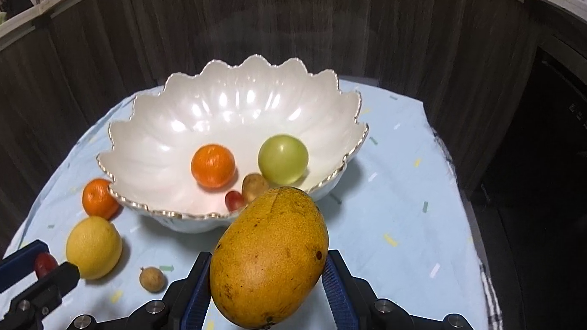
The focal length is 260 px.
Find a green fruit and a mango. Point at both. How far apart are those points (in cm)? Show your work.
Green fruit: pixel (282, 155), depth: about 23.1 cm
Mango: pixel (268, 260), depth: about 9.9 cm
Offset across the image: about 5.9 cm
Depth offset = 23.1 - 9.9 = 13.2 cm
Distance = sqrt(offset across the image^2 + depth offset^2) = sqrt(5.9^2 + 13.2^2) = 14.5 cm
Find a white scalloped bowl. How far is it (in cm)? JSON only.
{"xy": [230, 106], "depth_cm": 35.5}
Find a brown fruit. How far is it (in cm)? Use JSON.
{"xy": [151, 277], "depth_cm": 18.9}
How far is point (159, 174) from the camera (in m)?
0.283
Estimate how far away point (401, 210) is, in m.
0.228
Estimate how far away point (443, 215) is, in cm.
21.3
